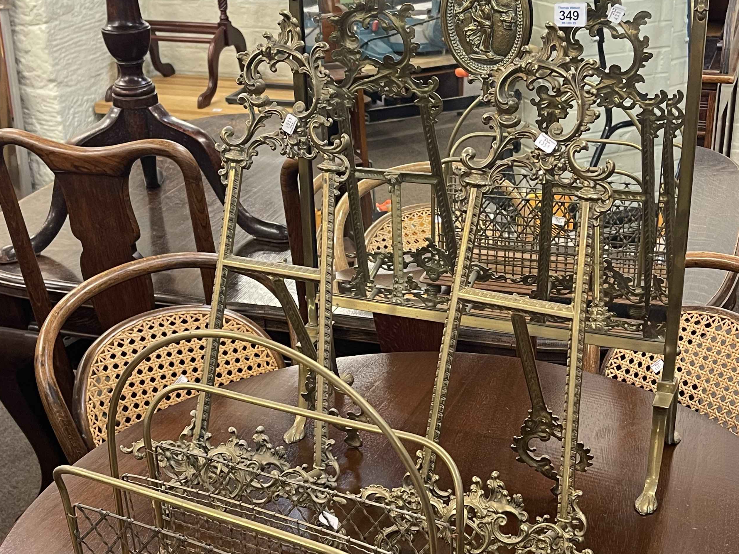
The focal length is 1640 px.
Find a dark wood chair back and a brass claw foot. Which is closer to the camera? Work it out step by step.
Dark wood chair back: pixel (96, 213), depth ≈ 252.5 cm
Brass claw foot: pixel (658, 443), depth ≈ 190.2 cm
Depths: 190.2 < 252.5
Answer: brass claw foot
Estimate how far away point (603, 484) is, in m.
1.929
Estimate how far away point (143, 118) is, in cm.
289.7
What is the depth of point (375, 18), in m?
1.948
